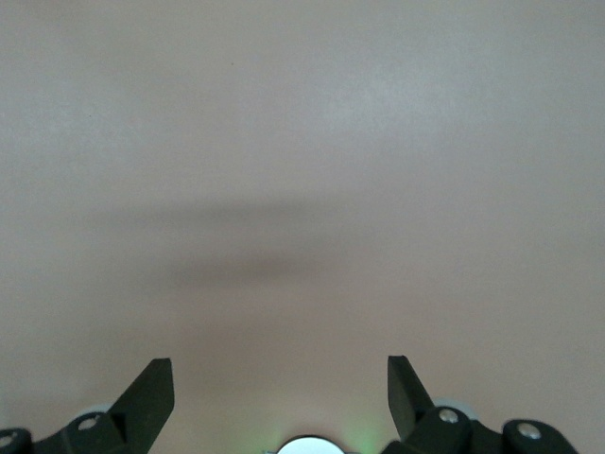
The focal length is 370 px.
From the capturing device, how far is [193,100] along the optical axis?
1.878 ft

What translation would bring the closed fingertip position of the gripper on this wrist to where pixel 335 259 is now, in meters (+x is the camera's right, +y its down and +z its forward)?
(0.062, -0.007, 0.457)

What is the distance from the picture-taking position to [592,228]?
0.579 meters

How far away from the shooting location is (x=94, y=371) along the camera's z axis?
27.19 inches

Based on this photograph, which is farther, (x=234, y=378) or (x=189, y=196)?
(x=234, y=378)

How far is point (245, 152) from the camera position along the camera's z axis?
0.587 m

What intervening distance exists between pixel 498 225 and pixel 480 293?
0.393ft

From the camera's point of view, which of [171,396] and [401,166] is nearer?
[171,396]

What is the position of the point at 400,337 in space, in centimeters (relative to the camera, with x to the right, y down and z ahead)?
(16.9, 19.2, 64.5)

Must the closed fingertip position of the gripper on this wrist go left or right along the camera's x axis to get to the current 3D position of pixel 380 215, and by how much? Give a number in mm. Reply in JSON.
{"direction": "right", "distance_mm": 134}

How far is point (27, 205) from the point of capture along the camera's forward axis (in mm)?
627

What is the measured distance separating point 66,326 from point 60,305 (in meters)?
0.042

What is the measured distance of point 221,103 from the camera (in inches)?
22.48

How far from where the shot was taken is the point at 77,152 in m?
0.601

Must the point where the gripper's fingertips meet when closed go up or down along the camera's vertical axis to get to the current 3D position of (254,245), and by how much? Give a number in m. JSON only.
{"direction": "up", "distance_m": 0.031}

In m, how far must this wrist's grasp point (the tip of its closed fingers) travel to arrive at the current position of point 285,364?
0.541

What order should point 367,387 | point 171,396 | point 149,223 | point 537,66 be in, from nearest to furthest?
1. point 171,396
2. point 537,66
3. point 149,223
4. point 367,387

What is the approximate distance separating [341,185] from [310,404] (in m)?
0.413

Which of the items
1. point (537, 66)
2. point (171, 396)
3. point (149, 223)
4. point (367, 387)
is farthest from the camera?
point (367, 387)

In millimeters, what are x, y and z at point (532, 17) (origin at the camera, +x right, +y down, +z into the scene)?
(324, -300, 516)

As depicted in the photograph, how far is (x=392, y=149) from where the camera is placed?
573 mm

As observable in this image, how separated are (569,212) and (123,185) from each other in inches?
28.64

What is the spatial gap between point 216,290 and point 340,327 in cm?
22.8

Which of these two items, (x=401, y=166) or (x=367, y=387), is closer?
(x=401, y=166)

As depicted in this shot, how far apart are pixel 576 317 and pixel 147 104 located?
0.791 m

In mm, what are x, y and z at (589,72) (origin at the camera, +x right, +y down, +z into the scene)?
(413, -227, 527)

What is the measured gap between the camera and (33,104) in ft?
1.923
